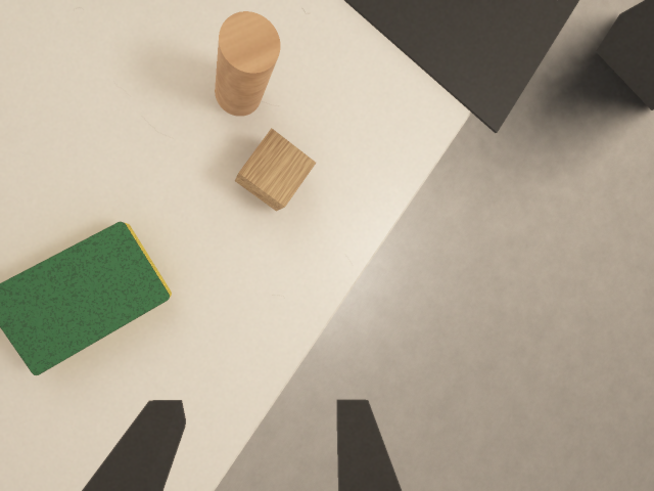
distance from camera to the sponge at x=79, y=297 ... 271 millimeters
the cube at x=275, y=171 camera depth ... 291 millimeters
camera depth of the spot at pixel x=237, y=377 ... 321 millimeters
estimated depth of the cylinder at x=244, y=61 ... 240 millimeters
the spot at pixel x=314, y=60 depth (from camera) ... 336 millimeters
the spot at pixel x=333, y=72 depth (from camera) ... 341 millimeters
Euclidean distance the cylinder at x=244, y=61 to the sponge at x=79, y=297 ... 171 millimeters
